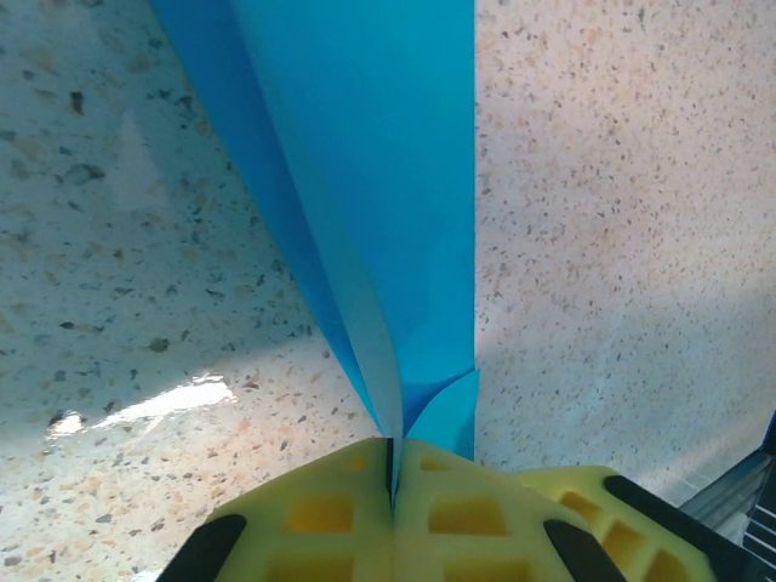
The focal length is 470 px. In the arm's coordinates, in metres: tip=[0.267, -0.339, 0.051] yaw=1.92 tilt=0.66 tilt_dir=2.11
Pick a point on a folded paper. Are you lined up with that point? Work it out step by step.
Folded paper: at (364, 183)
Spot straight below the gripper: (301, 378)
Error right in the image ~ 0.020 m
Error up in the image ~ 0.048 m
Image right, in the arm's axes = (cos(yaw), sin(yaw)) = (cos(1.92), sin(1.92)) = (-0.342, 0.940)
Image up, in the arm's axes = (-sin(yaw), cos(yaw)) = (-0.940, -0.342)
Move = error right * image right + error up * image up = 0.020 * (-0.342, 0.940) + 0.048 * (-0.940, -0.342) = (-0.052, 0.002) m
New position = tip + move = (0.267, -0.339) + (-0.052, 0.002) = (0.215, -0.337) m
Distance to move = sqrt((-0.052)**2 + 0.002**2) = 0.052 m
Lined up (within 0.02 m)? 0.052 >= 0.02, so no
